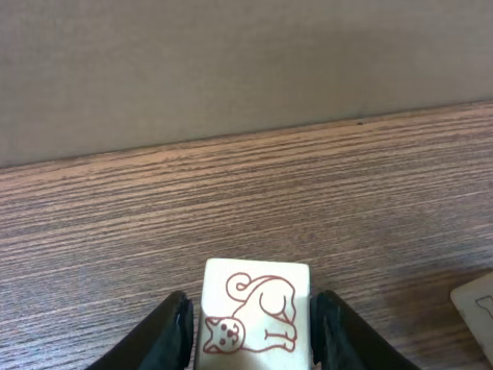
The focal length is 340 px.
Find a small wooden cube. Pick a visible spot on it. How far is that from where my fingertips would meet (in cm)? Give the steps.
Where the fingertips would meet: pixel (253, 308), depth ≈ 9.5 cm
Small wooden cube: pixel (254, 340), depth ≈ 8.7 cm
Forward = object depth − fingertip depth = 8.7 − 9.5 = -0.8 cm
Right of the fingertips ≈ 0.0 cm
Down from the fingertips ≈ 0.5 cm
Straight-line distance = √(forward² + right² + down²) = √((-0.8)² + 0.0² + 0.5²) = 0.9 cm
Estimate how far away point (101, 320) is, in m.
0.121
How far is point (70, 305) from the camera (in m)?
0.123
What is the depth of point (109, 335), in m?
0.119
